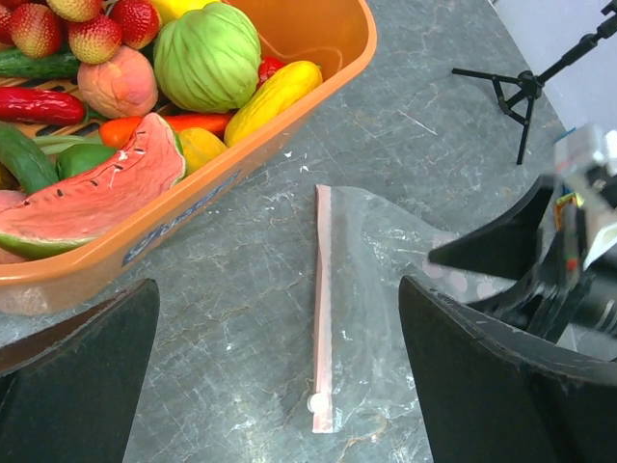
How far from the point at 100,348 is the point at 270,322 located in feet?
0.98

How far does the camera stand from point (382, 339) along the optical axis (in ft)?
1.43

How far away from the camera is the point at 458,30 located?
2.520ft

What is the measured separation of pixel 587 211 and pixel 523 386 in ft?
0.73

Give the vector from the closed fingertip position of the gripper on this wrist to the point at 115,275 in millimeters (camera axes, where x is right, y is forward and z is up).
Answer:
(-129, 145, -13)

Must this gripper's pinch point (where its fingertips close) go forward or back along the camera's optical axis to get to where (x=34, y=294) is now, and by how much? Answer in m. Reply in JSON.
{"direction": "forward", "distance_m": 0.076}

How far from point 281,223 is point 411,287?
311 mm

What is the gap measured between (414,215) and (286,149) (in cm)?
18.0

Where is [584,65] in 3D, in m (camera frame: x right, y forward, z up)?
(0.504, 0.790, 0.304)

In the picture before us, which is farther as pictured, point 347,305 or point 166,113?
point 347,305

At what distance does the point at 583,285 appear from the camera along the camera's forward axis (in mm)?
257

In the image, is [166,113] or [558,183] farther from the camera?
[166,113]

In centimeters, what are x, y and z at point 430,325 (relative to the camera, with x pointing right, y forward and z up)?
(3.4, 11.7, -2.6)

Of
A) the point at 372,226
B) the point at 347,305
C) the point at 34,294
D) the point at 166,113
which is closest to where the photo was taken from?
the point at 34,294

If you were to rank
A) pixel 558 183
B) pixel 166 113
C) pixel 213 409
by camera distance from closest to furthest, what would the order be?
pixel 558 183 → pixel 213 409 → pixel 166 113

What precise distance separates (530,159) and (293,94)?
503 mm

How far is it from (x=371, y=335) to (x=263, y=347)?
119mm

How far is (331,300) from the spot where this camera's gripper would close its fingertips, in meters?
0.29

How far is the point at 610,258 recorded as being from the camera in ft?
0.93

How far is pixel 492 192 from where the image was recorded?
621 mm

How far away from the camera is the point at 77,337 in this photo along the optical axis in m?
0.09

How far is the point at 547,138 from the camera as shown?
0.75 metres

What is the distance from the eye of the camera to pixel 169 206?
0.705ft

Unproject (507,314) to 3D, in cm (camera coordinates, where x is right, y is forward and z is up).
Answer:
(12.7, 27.4, -5.3)

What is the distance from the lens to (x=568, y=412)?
2.48 inches

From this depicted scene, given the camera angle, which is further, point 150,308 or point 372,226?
point 372,226

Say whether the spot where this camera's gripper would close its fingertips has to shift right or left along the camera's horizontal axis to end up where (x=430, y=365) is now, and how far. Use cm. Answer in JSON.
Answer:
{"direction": "right", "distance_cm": 4.5}
